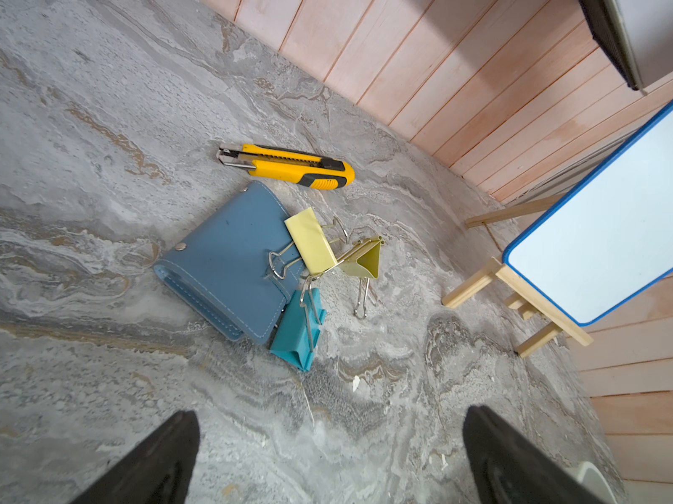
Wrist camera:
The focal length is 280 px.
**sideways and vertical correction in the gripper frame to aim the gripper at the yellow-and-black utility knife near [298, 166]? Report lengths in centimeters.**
3.2 centimeters left; 3.8 centimeters up

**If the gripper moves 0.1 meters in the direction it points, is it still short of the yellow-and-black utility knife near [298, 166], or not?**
Yes

